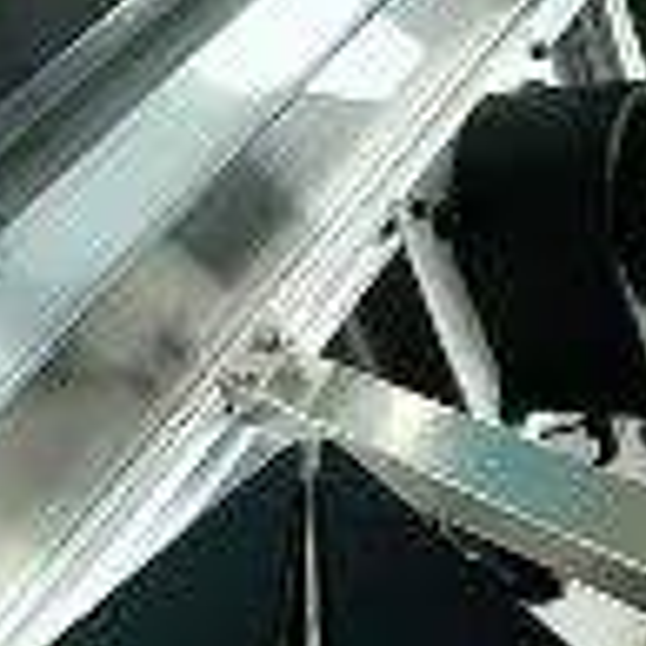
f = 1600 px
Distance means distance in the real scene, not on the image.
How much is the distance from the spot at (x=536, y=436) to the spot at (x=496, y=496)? 26.8 centimetres
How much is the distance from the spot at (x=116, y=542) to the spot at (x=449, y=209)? 21.9 centimetres
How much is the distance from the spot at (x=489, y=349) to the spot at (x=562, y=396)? 3.6 centimetres
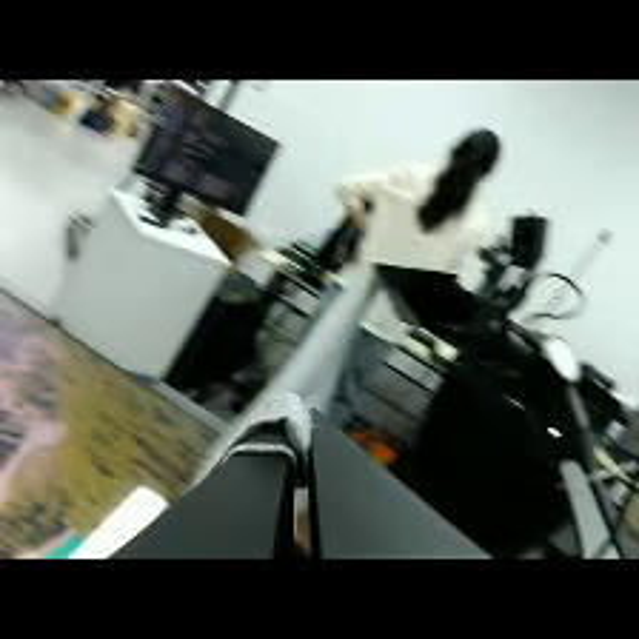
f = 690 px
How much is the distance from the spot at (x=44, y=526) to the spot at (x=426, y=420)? 119.3 centimetres
